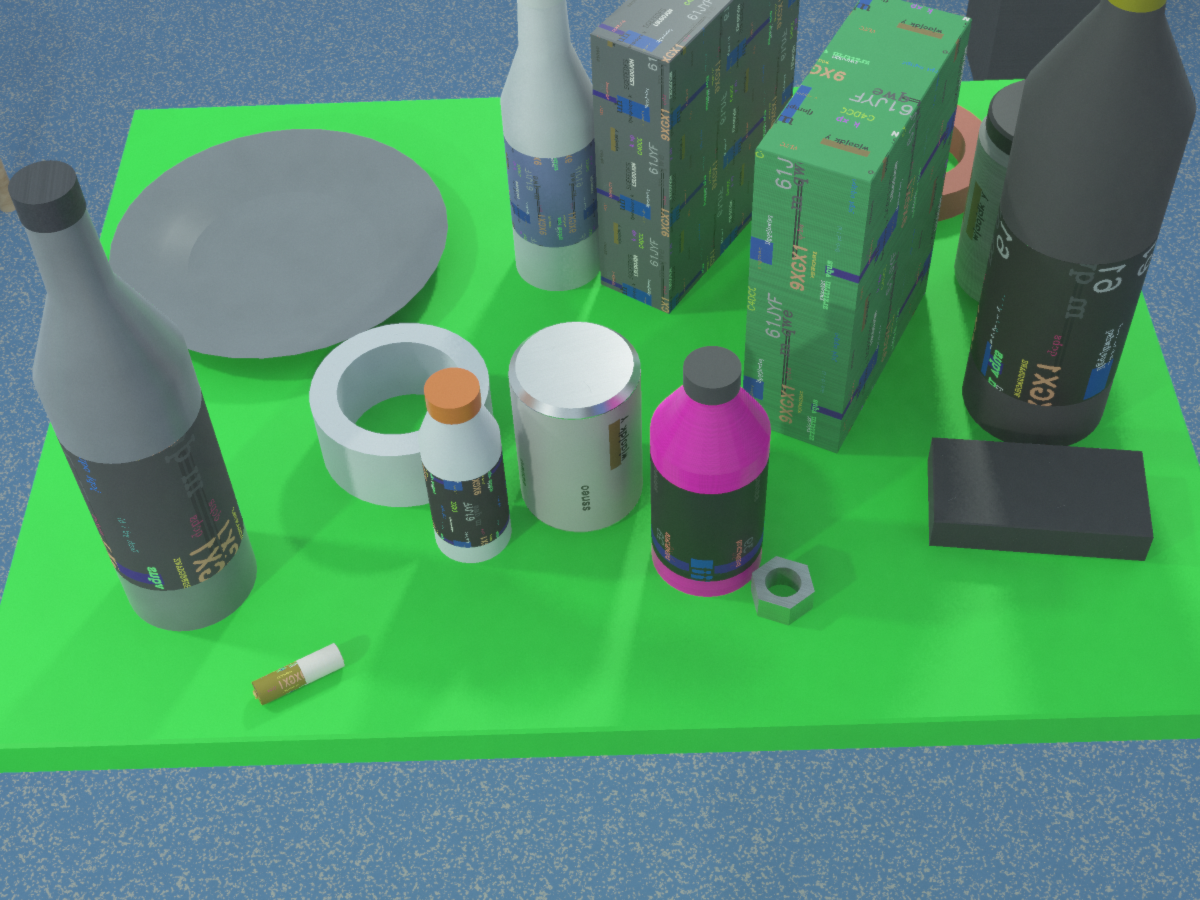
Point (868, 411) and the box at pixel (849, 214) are twenty centimetres apart.
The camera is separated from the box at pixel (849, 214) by eighty-six centimetres.
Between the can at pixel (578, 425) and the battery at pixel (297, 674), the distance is twenty-one centimetres.
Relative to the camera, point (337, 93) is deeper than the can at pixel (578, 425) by one hundred seventy-four centimetres.
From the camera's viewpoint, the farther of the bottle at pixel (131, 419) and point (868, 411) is point (868, 411).
